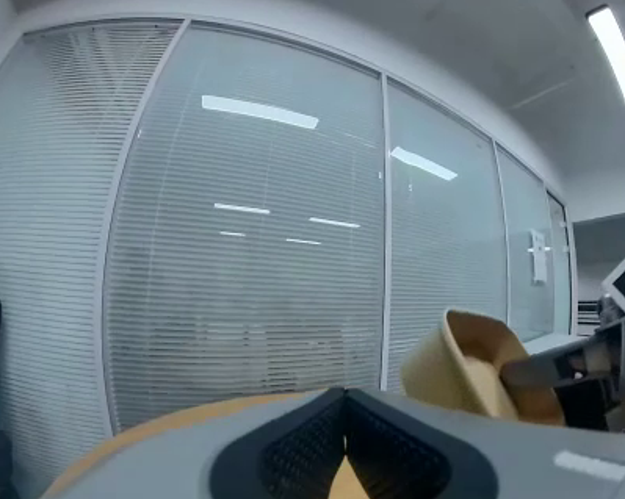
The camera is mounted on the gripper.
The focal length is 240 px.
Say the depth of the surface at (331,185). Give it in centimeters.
100.9 cm
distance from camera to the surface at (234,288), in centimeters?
82.1 cm
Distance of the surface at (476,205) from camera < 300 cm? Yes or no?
yes
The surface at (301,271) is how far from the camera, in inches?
35.7 in
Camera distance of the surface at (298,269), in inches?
35.6 in
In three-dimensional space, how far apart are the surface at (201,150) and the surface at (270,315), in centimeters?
67.6 cm
